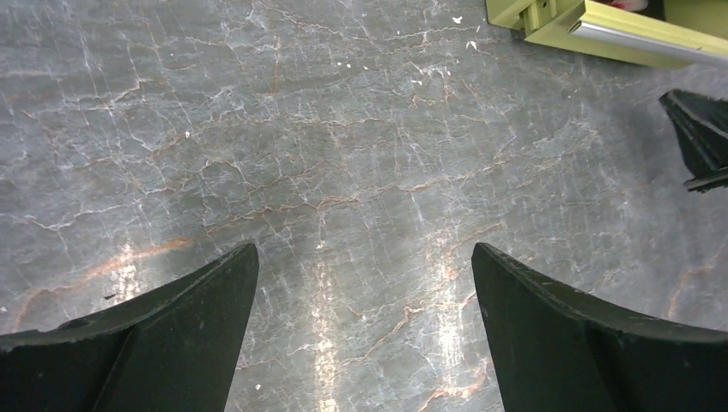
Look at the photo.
depth reading for pixel x=102, y=110	8 inches
sensor-to-pixel x=38, y=126 distance	8 inches
pixel x=160, y=95 z-depth	9 inches
pixel x=101, y=184 camera distance	8 inches
farther from lens, pixel x=450, y=384 or pixel x=177, y=82	pixel x=450, y=384
range pixel x=177, y=82 to pixel x=100, y=122	2 inches
